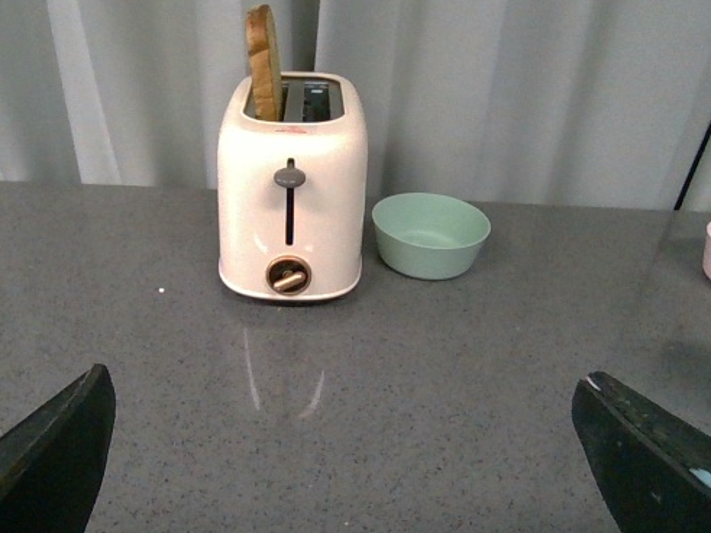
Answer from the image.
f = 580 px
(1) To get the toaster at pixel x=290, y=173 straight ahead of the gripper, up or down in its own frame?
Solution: Down
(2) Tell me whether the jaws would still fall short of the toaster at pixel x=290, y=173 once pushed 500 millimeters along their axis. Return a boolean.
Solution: False
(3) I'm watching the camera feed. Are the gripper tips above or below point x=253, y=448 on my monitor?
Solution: Above
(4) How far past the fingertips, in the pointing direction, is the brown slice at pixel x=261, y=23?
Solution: 45 centimeters
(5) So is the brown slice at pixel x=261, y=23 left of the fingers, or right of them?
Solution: Left
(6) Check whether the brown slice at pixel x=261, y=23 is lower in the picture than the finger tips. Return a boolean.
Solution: False
